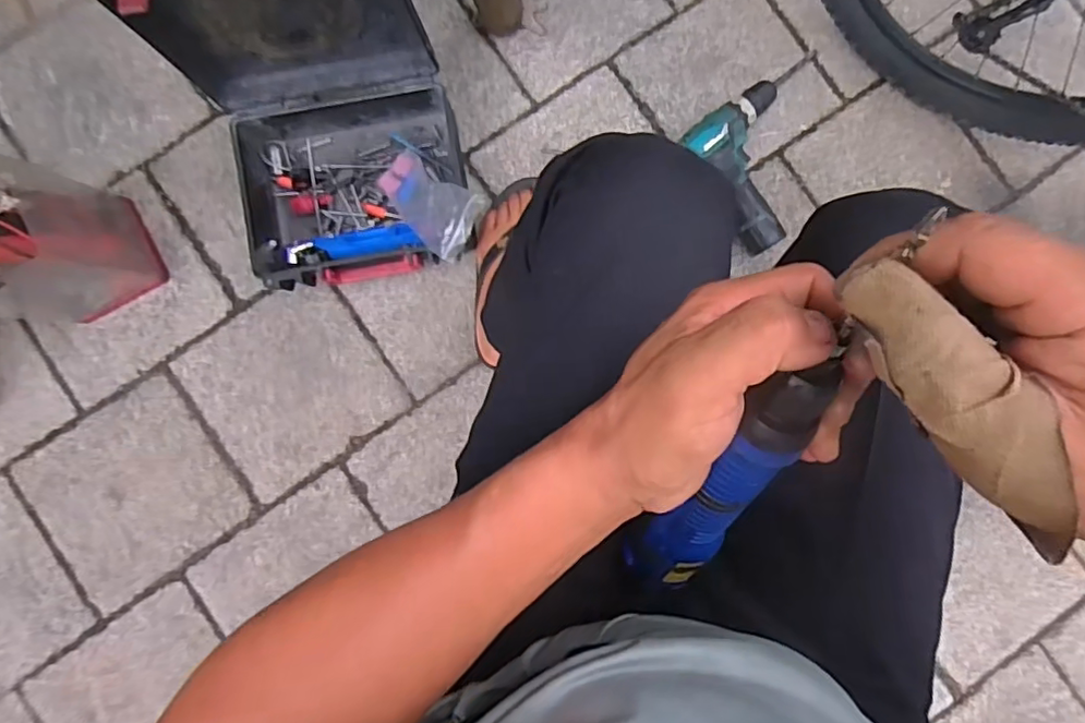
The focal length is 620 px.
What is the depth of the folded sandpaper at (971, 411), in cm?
19.9
